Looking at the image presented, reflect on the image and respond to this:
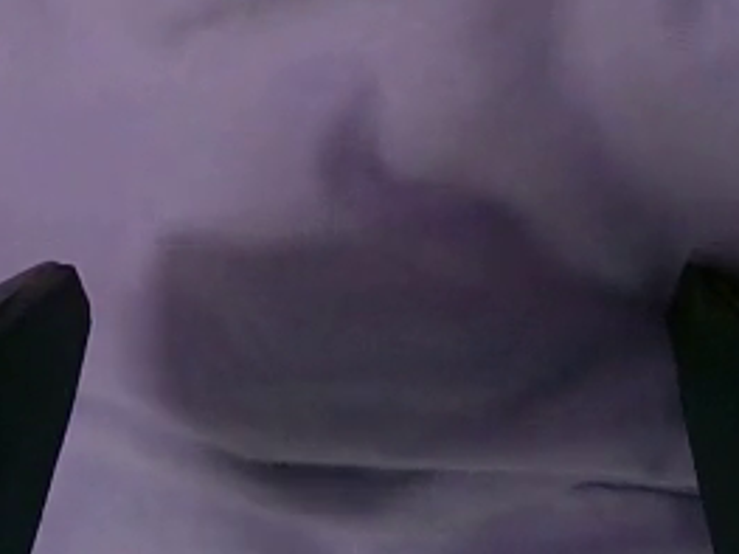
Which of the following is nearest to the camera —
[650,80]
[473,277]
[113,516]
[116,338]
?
[650,80]

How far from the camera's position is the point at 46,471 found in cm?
14.1

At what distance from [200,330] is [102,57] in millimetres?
45

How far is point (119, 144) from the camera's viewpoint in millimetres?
175

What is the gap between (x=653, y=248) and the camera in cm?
14.2

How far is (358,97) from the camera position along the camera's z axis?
150 millimetres

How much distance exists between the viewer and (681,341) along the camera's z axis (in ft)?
0.480

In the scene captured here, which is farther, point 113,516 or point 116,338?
point 113,516

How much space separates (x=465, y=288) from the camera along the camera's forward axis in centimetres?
15.6

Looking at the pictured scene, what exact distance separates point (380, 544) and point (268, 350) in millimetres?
37

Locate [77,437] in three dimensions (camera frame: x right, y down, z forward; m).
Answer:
(-0.052, 0.028, 0.202)

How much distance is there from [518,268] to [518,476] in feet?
0.110

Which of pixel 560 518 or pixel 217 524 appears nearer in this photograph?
pixel 560 518

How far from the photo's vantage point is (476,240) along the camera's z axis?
15.2cm

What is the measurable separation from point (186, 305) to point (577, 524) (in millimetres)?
68

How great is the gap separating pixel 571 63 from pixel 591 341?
4.0cm

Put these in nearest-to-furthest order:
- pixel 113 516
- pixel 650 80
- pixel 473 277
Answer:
pixel 650 80
pixel 473 277
pixel 113 516

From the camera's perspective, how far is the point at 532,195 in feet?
0.476

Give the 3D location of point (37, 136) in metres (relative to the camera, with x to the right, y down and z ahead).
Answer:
(-0.055, -0.023, 0.183)

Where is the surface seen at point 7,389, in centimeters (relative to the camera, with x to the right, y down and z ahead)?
(-4.0, 1.2, 12.6)

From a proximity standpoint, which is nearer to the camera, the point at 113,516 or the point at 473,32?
the point at 473,32

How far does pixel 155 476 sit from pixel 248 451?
2.5 centimetres

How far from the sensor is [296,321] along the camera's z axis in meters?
0.168
